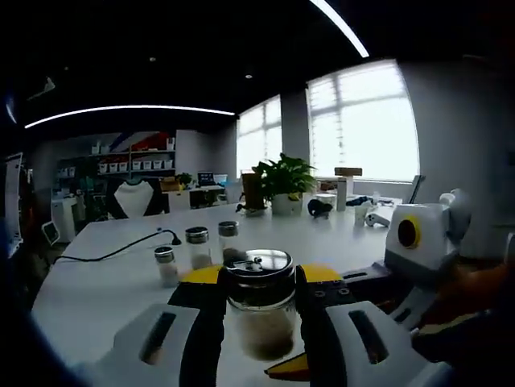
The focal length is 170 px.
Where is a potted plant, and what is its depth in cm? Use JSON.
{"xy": [286, 177], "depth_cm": 94.7}
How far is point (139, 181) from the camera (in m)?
1.014
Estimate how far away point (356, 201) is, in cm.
114.6
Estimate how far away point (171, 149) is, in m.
4.355
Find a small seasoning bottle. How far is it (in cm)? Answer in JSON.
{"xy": [229, 241], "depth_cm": 39.4}
